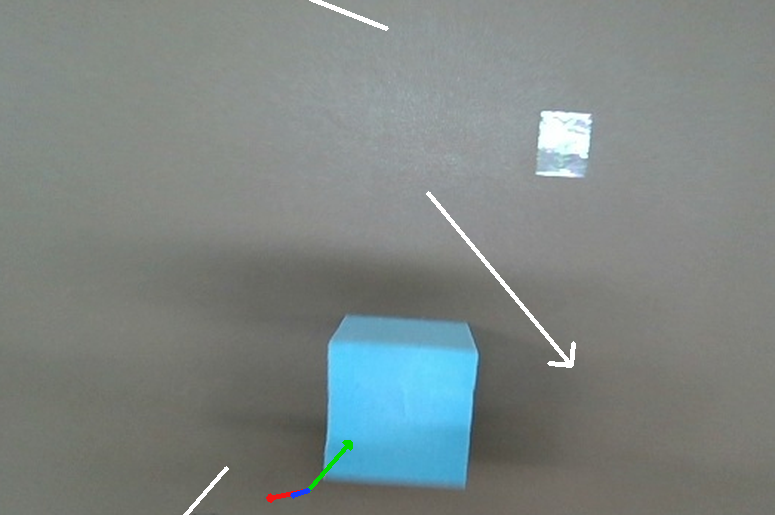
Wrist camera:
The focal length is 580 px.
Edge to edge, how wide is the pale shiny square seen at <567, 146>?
1.0 in.
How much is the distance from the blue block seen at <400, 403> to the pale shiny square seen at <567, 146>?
5.9 in.
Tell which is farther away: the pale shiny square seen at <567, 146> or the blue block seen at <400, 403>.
The pale shiny square.
